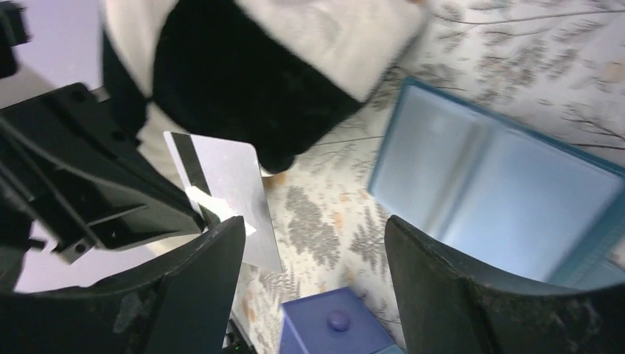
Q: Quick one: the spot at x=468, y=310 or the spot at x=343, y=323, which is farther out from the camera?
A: The spot at x=343, y=323
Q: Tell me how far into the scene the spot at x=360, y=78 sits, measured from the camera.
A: 23.1 cm
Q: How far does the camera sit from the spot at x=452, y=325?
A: 7.6 cm
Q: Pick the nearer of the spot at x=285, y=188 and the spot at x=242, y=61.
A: The spot at x=242, y=61
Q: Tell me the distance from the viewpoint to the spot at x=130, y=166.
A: 19.3 cm
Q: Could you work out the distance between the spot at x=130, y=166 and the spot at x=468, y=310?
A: 19.5 cm
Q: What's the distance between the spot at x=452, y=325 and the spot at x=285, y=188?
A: 37.3 cm
